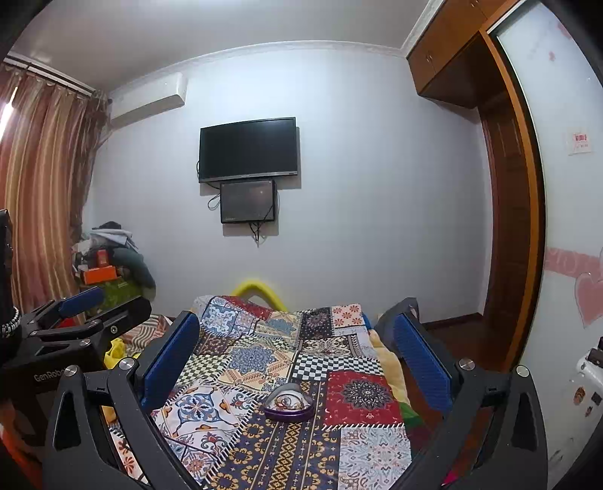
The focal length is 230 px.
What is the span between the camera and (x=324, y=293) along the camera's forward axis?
5.614 feet

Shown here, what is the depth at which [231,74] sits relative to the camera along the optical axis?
1.533m

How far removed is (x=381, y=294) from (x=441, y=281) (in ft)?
1.894

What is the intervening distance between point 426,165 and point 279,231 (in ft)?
4.253

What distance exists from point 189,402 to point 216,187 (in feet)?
5.075

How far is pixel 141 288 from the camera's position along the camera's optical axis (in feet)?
5.536

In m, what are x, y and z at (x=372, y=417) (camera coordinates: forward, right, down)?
(0.351, 0.154, 0.328)

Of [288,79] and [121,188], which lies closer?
[288,79]

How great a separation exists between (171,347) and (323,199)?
161.6 centimetres

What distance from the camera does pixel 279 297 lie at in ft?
5.661

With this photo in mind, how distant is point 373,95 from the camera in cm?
151.5

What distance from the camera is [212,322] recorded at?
84.2cm

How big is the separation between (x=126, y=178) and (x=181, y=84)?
99.0 centimetres

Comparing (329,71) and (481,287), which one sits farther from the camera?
(481,287)

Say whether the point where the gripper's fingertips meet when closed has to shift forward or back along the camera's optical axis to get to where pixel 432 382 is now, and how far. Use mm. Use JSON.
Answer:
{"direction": "back", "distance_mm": 49}

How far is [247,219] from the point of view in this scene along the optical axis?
5.247 feet

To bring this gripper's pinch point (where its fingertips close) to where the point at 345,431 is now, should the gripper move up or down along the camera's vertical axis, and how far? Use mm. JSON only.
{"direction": "down", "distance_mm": 293}

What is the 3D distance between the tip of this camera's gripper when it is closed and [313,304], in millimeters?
1645

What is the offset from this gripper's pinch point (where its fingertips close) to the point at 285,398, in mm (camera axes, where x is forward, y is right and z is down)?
(296, -17, 280)

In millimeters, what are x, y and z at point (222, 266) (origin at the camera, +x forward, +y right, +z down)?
(1718, -542, 128)

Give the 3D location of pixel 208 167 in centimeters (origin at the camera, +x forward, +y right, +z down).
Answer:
(156.5, -62.8, -60.3)

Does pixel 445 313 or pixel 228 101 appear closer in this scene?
pixel 228 101

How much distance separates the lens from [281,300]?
172.7 centimetres

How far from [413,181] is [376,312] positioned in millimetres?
1075

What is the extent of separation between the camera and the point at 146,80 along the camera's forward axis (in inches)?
59.98
